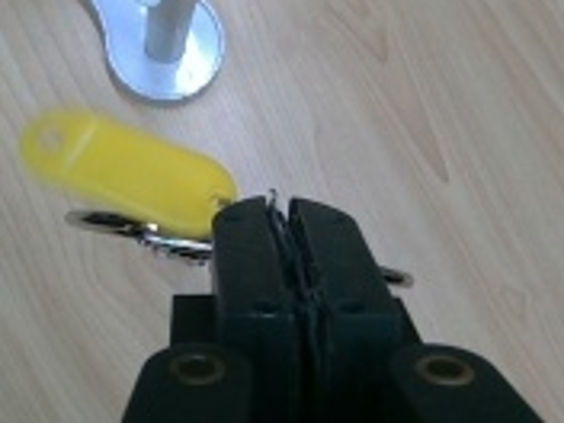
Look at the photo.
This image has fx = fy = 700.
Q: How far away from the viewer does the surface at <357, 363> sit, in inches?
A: 3.2 inches
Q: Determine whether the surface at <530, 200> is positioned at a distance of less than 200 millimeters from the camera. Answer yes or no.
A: no
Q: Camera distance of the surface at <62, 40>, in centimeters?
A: 33.8 centimeters
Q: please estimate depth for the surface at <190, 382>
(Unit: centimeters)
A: 6.9 centimeters
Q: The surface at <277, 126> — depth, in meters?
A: 0.359 meters
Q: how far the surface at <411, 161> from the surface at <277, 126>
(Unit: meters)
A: 0.074 meters
